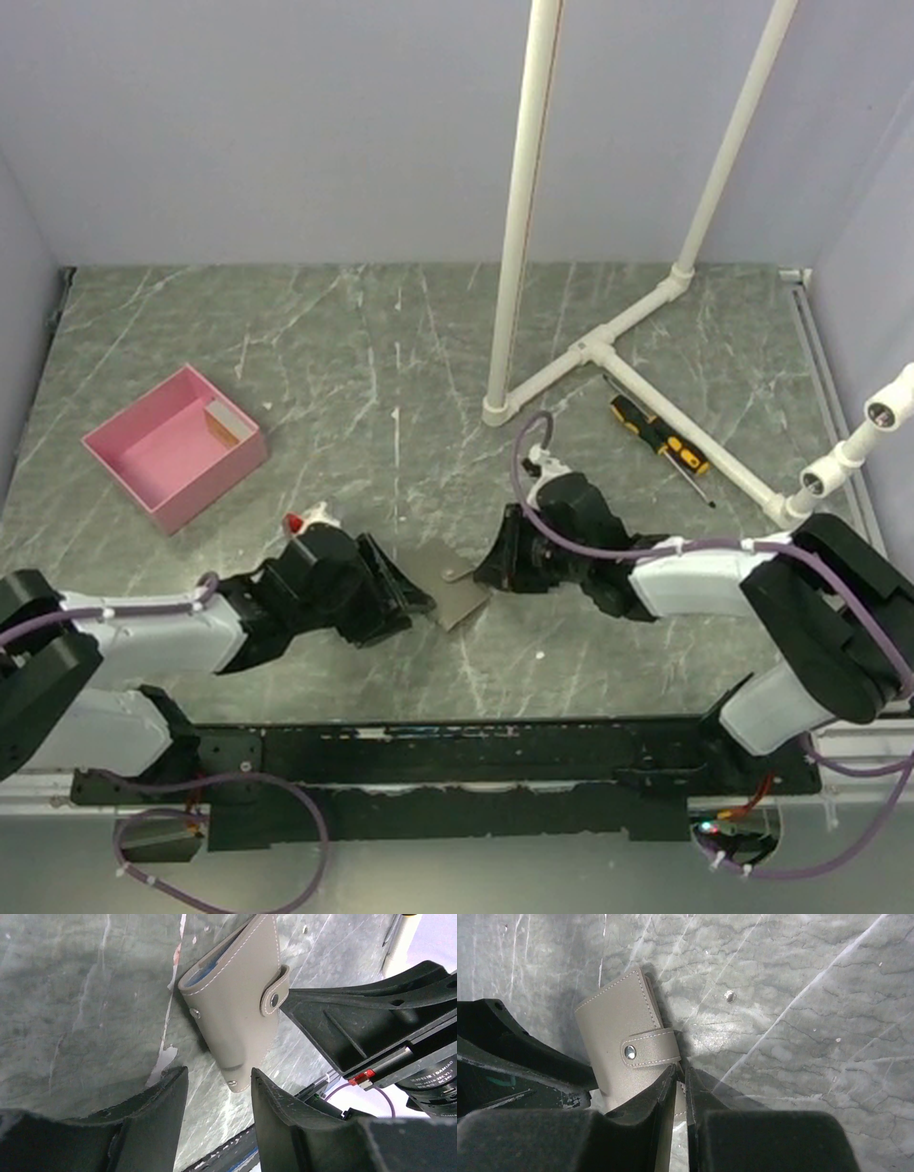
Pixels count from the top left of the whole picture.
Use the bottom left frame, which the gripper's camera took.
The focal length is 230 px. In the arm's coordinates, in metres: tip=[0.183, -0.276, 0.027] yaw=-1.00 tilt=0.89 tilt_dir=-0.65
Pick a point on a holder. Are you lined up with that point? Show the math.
Holder: pixel (237, 1016)
Going straight down, the gripper lands at: (199, 1059)
Error right in the image ≈ 0.016 m
Error up in the image ≈ 0.035 m
Image right, in the arm's axes = (cos(yaw), sin(yaw)) = (cos(-1.00), sin(-1.00)) = (0.540, -0.841)
Image up, in the arm's axes = (-sin(yaw), cos(yaw)) = (0.841, 0.540)
Move = error right × image right + error up × image up = 0.016 × (0.540, -0.841) + 0.035 × (0.841, 0.540) = (0.038, 0.005) m
Goal = tip + move = (0.183, -0.276) + (0.038, 0.005) = (0.221, -0.271) m
Distance to move = √(0.038² + 0.005²) = 0.038 m
Lined up (within 0.02 m)? 0.038 ≥ 0.02, so no
